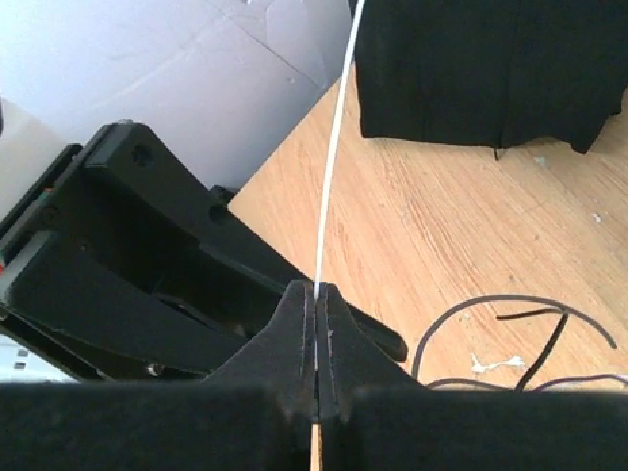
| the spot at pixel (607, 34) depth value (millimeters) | 350 |
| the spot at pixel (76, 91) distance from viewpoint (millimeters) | 616 |
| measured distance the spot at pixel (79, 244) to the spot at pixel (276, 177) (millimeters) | 490 |
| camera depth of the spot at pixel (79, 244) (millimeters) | 170 |
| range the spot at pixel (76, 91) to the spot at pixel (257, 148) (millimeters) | 236 |
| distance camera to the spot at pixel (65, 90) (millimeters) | 611 |
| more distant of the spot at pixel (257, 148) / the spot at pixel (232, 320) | spot at pixel (257, 148) |
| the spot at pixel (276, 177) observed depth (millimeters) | 654 |
